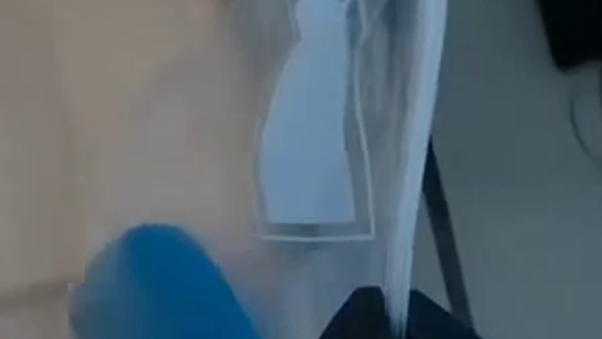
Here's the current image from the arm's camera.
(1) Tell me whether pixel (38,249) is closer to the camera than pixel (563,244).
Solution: yes
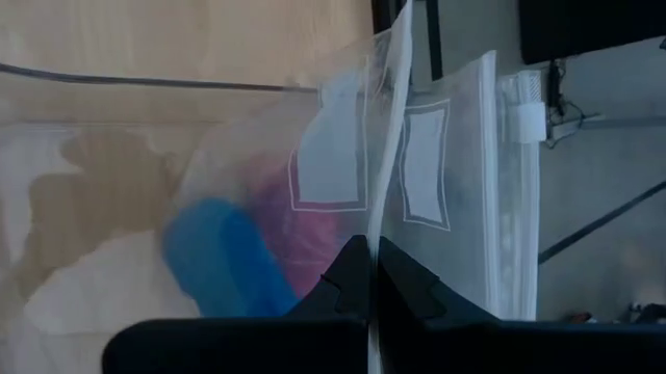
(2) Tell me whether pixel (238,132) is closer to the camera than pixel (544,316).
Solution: yes
